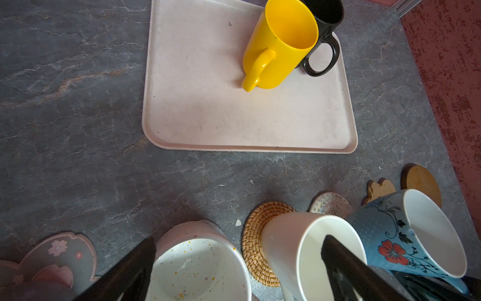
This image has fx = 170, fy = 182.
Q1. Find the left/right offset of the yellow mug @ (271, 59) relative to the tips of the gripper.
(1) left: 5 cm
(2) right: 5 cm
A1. (2) right: 5 cm

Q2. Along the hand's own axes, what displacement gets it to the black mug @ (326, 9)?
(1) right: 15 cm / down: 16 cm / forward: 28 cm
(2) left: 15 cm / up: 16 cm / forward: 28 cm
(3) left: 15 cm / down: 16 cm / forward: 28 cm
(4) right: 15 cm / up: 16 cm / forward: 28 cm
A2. (4) right: 15 cm / up: 16 cm / forward: 28 cm

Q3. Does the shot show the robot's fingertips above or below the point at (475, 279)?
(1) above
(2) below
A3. (1) above

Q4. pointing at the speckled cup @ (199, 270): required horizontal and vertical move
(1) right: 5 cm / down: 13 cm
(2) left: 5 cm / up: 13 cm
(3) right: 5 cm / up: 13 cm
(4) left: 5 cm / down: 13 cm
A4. (4) left: 5 cm / down: 13 cm

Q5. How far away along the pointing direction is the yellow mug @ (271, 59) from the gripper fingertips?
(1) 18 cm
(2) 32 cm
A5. (1) 18 cm

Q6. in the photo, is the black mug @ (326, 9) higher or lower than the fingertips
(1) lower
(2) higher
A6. (2) higher

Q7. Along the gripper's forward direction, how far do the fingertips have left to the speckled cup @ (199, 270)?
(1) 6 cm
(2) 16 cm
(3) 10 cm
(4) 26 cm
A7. (1) 6 cm

